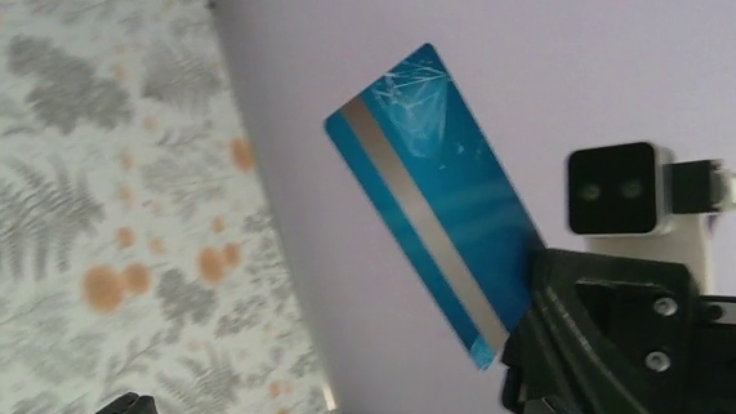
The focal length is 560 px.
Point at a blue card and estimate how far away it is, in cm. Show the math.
Position in the image: (404, 130)
Opposite edges: (375, 83), (524, 314)
Size in the image = sqrt((524 - 375)^2 + (314 - 83)^2) = 275 px
True size: about 8.6 cm
Depth = focal length * true size / size in the image = 560 * 8.6 / 275 = 17.5 cm
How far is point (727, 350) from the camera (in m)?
0.206
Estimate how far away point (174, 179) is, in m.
0.593
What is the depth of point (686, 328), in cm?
20.4
